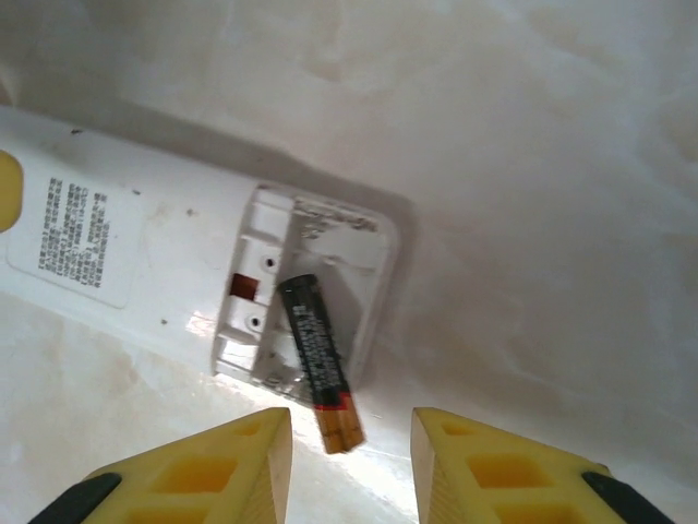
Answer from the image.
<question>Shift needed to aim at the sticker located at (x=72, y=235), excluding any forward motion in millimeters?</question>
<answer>left by 77 mm and up by 29 mm</answer>
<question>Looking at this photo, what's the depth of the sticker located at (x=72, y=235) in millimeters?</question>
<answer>118 mm</answer>
